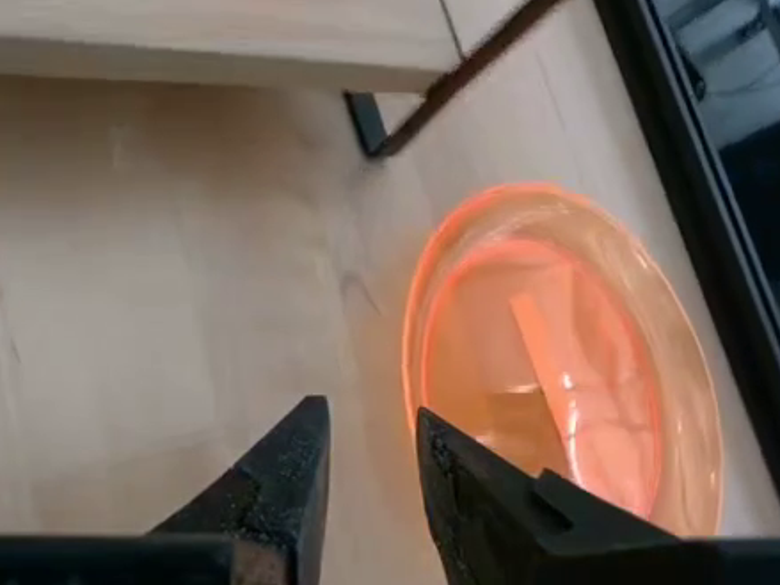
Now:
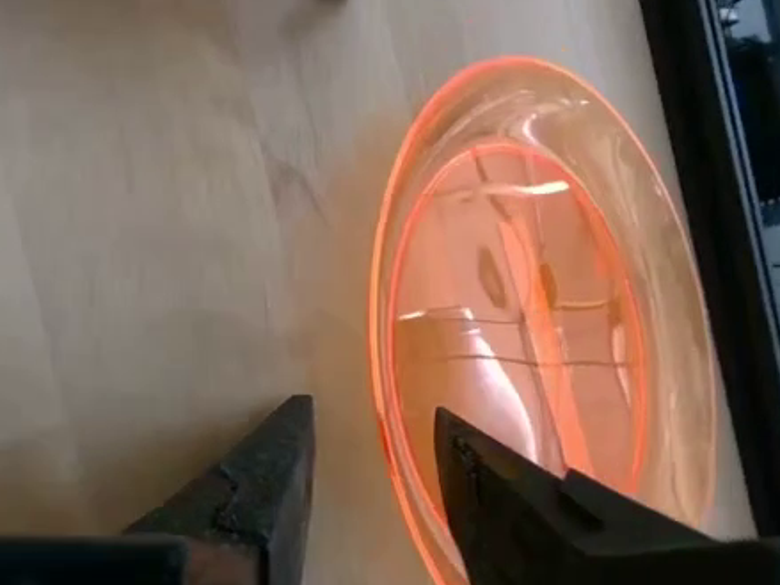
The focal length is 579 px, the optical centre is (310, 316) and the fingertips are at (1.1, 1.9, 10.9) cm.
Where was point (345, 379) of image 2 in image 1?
[392, 415]
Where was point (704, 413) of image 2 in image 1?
[708, 439]
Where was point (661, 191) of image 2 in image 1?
[648, 264]
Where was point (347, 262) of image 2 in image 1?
[391, 334]
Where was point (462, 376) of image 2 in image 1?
[489, 415]
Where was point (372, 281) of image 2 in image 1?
[404, 342]
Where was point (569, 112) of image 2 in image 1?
[562, 212]
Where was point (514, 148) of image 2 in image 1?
[516, 246]
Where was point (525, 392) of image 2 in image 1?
[546, 427]
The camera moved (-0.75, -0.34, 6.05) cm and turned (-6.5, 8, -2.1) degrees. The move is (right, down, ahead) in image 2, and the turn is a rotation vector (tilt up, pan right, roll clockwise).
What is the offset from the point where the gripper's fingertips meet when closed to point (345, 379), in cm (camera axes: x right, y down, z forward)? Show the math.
Same point in image 1: (392, 415)
Lens distortion: small
With the camera's turn undone = (392, 415) rotated by (6.5, -8, 2.1) degrees = (308, 349)
Shift in x = 308 - 345 = -37 px
Pixels from centre = 308 - 310 = -2 px
Depth = (focal length * move right - pixels from centre * move ahead) / shift = (579 * (-0.75) - (-2) * 6.05) / (-37) = (-434.25 - (-12.1)) / (-37) = -422.15 / (-37) = 11.4 cm
Right of the camera = (x - centre x) * depth / focal length = (345 - 310) * 11.4 / 579 = 0.7 cm
Down from the camera = (y - centre y) * depth / focal length = (379 - 316) * 11.4 / 579 = 1.2 cm
From the fingertips = (right, down, depth) - fingertips = (0.7, 1.2, 11.4) - (1.1, 1.9, 10.9) = (-0.4, -0.7, 0.5) cm
Between the fingers? maybe
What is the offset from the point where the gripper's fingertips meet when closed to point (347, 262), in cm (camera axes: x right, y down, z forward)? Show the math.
Same point in image 1: (391, 334)
Lens distortion: small
With the camera's turn undone = (391, 334) rotated by (6.5, -8, 2.1) degrees = (310, 270)
Shift in x = 310 - 347 = -37 px
Pixels from centre = 310 - 310 = 0 px
Depth = (focal length * move right - pixels from centre * move ahead) / shift = (579 * (-0.75) - 0 * 6.05) / (-37) = (-434.25 - 0) / (-37) = -434.25 / (-37) = 11.7 cm
Right of the camera = (x - centre x) * depth / focal length = (347 - 310) * 11.7 / 579 = 0.7 cm
Down from the camera = (y - centre y) * depth / focal length = (262 - 316) * 11.7 / 579 = -1.1 cm
From the fingertips = (right, down, depth) - fingertips = (0.7, -1.1, 11.7) - (1.1, 1.9, 10.9) = (-0.4, -3.0, 0.8) cm
Between the fingers? no
